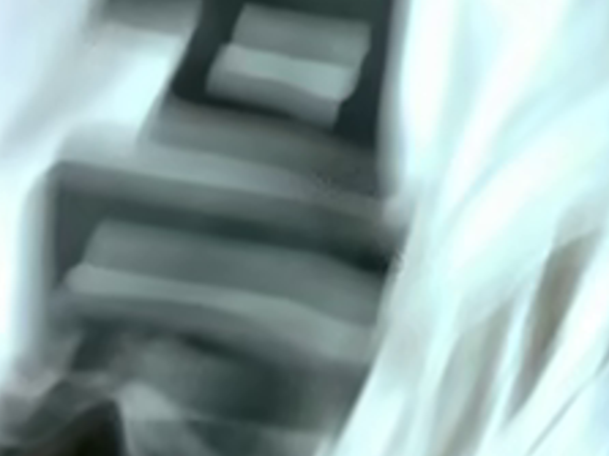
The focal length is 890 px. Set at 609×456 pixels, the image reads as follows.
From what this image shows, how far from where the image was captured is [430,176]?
0.595ft

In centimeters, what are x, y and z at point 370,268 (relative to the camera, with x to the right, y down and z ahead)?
(1.4, 0.8, 18.7)

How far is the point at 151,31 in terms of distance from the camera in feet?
0.674

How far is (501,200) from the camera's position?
174 millimetres

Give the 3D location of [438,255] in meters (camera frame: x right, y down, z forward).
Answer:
(0.028, 0.005, 0.181)

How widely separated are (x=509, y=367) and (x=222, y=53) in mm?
91

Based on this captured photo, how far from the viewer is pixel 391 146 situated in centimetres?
18.5

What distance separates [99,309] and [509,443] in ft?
0.305

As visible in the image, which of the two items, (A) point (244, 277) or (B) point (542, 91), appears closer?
(B) point (542, 91)

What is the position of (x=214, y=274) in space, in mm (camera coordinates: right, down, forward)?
(-18, 9, 195)

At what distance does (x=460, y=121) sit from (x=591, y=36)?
1.24 inches

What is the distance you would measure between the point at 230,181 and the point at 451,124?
4.9cm

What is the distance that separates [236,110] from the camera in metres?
0.196

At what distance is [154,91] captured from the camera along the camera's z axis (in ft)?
0.670

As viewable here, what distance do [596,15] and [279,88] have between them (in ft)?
0.227

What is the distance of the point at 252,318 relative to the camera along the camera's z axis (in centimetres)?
19.4

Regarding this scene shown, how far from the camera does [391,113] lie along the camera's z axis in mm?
184

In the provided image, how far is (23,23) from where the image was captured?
0.720ft

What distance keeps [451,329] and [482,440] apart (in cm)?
2.4

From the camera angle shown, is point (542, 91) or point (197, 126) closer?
point (542, 91)
